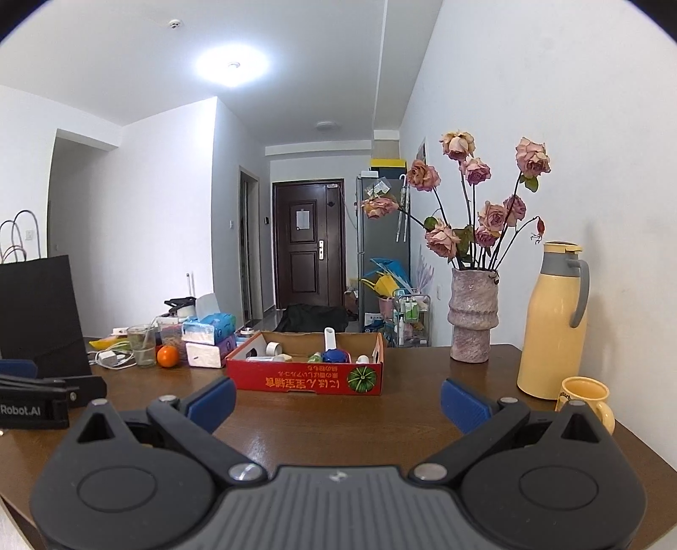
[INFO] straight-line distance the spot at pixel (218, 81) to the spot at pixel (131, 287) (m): 2.38
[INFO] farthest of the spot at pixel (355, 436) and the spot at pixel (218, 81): spot at pixel (218, 81)
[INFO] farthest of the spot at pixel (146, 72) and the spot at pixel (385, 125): spot at pixel (385, 125)
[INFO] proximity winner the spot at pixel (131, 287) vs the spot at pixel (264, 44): spot at pixel (264, 44)
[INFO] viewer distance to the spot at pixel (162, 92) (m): 2.25
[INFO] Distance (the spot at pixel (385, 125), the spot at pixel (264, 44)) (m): 2.00
